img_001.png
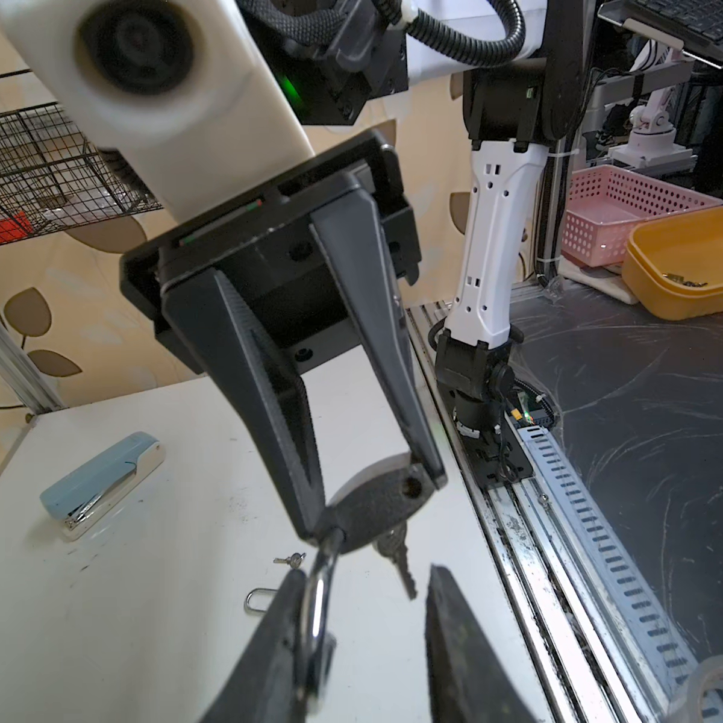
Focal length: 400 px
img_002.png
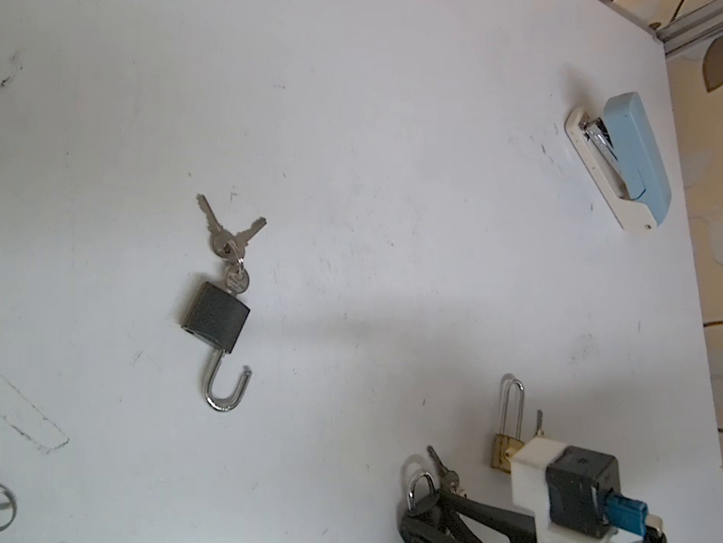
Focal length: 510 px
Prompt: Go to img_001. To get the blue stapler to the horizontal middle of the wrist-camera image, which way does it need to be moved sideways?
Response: right

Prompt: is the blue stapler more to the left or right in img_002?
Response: right

